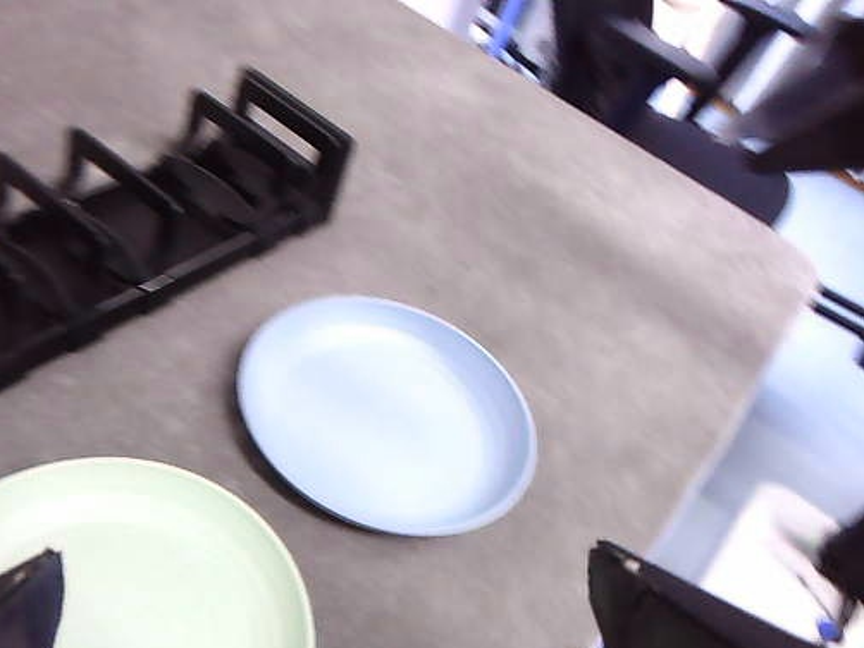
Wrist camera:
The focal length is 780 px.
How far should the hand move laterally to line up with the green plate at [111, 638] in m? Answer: 0.108 m to the left, roughly.
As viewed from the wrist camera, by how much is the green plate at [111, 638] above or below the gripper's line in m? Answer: Target offset 0.168 m down.
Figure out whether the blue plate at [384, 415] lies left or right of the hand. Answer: Right!
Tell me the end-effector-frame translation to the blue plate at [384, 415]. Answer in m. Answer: Go 0.037 m to the right, 0.116 m down and 0.393 m forward.
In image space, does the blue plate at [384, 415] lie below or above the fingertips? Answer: The blue plate at [384, 415] appears above the fingertips in the picture.
